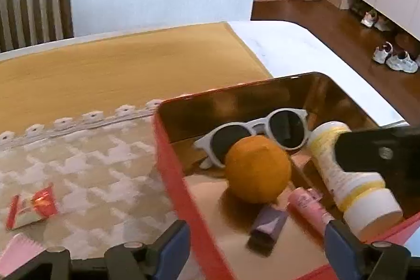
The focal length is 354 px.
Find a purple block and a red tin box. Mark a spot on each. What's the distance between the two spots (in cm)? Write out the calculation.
Purple block: pixel (267, 230), depth ≈ 25.6 cm
Red tin box: pixel (186, 206), depth ≈ 24.2 cm
Gap in the image plane ≈ 6.1 cm
Depth gap = 25.6 - 24.2 = 1.4 cm
Distance = √(gap in the image plane² + depth gap²) = √(6.1² + 1.4²) = 6.3 cm
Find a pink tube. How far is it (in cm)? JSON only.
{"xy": [309, 206], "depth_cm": 28.2}
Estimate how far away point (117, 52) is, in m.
0.435
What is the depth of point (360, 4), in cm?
245.6
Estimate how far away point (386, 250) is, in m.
0.095
